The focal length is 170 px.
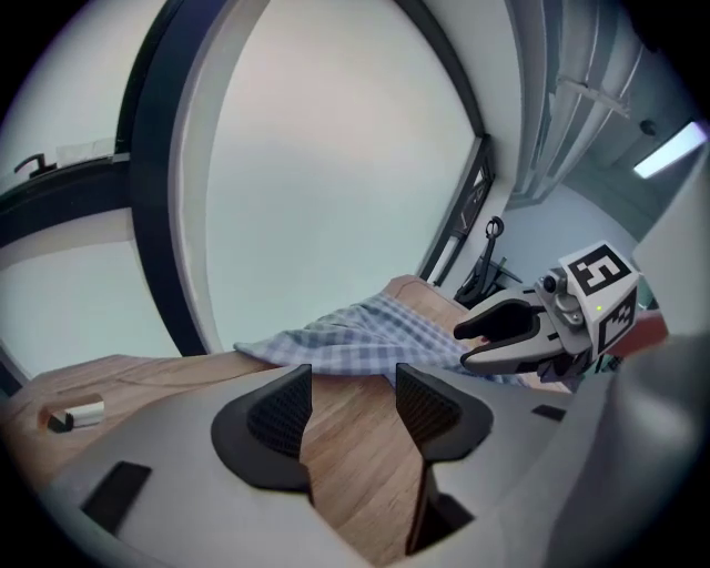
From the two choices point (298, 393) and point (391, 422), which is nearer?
point (298, 393)

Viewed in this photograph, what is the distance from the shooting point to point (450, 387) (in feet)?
0.18

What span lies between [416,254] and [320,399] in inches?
53.87

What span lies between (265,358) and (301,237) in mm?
492

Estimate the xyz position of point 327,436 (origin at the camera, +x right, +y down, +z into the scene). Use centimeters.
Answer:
(-2.5, 13.2, 11.5)

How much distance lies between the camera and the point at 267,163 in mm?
359

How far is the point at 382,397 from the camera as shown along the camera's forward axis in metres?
0.16

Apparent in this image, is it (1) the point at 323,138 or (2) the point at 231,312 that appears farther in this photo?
(2) the point at 231,312

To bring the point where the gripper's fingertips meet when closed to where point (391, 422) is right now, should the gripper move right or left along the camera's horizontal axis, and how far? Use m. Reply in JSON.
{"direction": "right", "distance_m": 0.026}

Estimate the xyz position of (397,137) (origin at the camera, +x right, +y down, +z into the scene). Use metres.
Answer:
(0.172, -0.624, 0.563)

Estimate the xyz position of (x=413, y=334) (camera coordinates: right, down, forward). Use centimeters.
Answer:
(8.8, 7.8, 24.9)

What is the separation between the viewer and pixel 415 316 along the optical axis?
304 mm

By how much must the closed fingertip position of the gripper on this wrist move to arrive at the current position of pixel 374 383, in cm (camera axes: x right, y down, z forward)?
(1.2, 5.9, 6.4)

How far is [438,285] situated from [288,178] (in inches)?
95.16

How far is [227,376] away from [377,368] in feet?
0.50

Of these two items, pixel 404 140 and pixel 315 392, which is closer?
pixel 315 392

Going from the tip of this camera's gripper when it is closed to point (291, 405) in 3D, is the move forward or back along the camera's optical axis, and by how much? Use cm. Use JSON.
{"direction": "back", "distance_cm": 4.3}

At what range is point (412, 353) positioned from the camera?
18.5 centimetres

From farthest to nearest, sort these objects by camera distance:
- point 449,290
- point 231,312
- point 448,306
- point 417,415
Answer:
point 449,290, point 231,312, point 448,306, point 417,415

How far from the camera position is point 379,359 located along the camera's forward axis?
0.17m

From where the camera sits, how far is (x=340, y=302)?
97.3 cm

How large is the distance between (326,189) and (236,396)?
60.5 centimetres

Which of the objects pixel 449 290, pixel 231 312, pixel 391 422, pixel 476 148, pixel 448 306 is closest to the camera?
pixel 391 422

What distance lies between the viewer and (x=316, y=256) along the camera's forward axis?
0.67 metres

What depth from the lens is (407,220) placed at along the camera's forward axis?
97.1cm

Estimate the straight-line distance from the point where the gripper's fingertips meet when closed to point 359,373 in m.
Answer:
0.07

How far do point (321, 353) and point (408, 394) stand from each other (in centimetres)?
12.1
